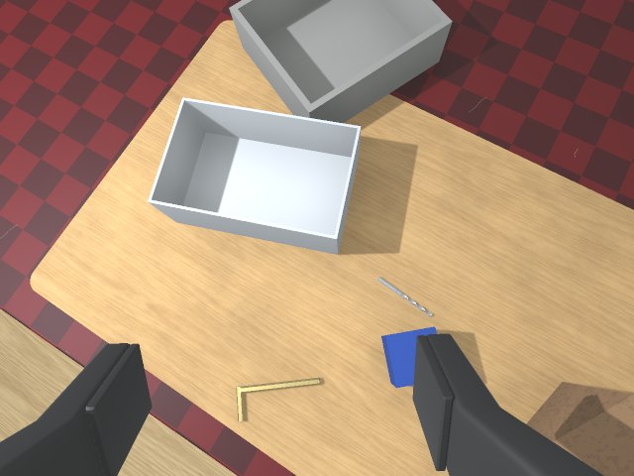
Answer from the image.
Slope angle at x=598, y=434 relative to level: 35 degrees
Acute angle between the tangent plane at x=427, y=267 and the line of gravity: 90 degrees
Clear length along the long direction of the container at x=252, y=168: 14.8 cm
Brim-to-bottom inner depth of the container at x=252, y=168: 5.4 cm
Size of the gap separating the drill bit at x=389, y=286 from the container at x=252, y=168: 4.0 cm
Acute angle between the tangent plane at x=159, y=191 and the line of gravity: 1 degree
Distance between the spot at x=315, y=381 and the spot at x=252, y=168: 19.9 cm
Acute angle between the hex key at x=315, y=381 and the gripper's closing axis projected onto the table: 5 degrees
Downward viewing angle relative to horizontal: 75 degrees
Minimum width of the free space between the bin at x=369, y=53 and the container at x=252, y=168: 0.8 cm
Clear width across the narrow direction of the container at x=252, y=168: 9.1 cm
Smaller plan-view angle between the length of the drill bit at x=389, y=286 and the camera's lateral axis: 37 degrees
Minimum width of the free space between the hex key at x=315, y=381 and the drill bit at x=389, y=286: 9.4 cm
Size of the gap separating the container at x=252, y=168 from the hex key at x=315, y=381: 10.4 cm
